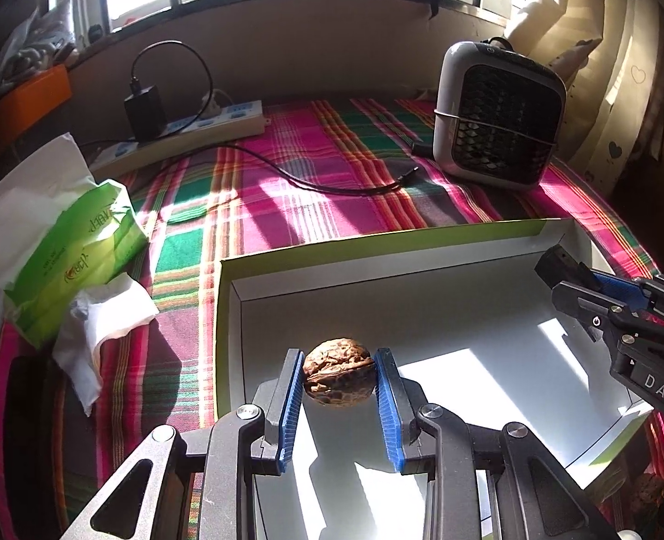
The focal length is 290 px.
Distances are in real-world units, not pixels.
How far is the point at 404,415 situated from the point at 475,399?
6.9 centimetres

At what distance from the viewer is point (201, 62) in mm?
340

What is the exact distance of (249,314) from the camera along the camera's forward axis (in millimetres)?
148

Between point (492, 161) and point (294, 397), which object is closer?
point (294, 397)

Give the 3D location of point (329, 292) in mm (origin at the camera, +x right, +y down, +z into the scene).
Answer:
(-1, 12, 156)

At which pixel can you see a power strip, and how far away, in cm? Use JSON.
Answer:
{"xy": [215, 128], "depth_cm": 28.4}

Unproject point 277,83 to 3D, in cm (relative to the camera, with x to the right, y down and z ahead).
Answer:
(-9.4, -31.9, 40.7)

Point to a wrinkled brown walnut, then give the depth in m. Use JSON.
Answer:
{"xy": [339, 371], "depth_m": 0.099}

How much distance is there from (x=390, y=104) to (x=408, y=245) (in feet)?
1.155

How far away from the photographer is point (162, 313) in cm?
15.0

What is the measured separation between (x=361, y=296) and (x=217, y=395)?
9.3 cm

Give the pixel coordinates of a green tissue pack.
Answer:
(56, 247)

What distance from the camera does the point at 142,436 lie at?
10.3 cm

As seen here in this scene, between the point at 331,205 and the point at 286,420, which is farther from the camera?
the point at 331,205

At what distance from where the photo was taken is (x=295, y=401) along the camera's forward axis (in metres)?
0.088

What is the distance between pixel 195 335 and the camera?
0.465 ft

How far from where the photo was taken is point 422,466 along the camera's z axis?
0.059m

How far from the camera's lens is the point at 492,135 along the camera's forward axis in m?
0.192

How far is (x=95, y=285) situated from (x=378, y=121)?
1.165 feet
